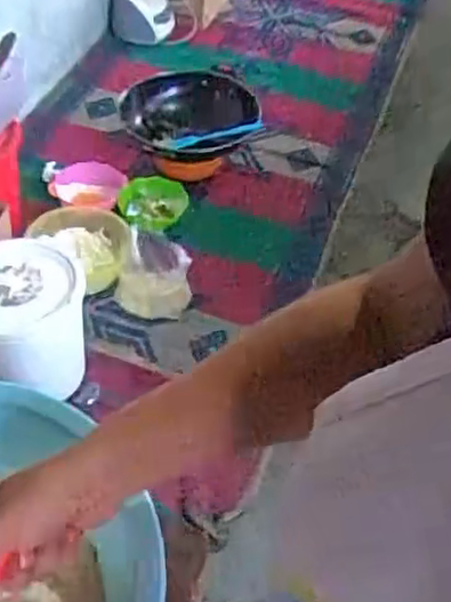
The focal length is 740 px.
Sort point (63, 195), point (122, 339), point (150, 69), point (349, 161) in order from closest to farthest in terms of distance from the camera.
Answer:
1. point (122, 339)
2. point (63, 195)
3. point (349, 161)
4. point (150, 69)

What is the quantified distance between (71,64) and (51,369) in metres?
0.99

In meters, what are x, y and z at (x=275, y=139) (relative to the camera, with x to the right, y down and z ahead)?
(0.128, -0.417, 1.953)

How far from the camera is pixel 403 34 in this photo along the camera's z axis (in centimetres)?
264.2

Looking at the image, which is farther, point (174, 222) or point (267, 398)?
point (174, 222)

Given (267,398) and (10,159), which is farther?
(10,159)

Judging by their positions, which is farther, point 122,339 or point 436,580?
point 122,339

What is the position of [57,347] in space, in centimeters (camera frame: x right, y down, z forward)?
(-31.6, 8.8, 137.7)

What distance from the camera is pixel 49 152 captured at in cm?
196.0

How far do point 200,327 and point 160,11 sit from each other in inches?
44.41

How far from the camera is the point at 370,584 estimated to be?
227 mm

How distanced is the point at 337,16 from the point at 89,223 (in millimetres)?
1272

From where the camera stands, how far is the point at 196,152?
184.9 cm

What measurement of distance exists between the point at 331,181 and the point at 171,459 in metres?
1.64

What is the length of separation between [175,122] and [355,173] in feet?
1.64

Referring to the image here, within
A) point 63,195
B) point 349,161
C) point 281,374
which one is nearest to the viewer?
point 281,374

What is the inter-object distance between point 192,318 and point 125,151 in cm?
55.9

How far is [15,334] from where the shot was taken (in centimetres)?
127.8

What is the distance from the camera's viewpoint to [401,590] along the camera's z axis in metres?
0.22

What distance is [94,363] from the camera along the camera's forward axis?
58.61 inches

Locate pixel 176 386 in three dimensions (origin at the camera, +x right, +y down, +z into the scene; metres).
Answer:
(-0.030, 0.052, 0.445)

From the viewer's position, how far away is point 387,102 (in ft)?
8.04

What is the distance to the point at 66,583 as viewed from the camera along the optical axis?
1.653 feet
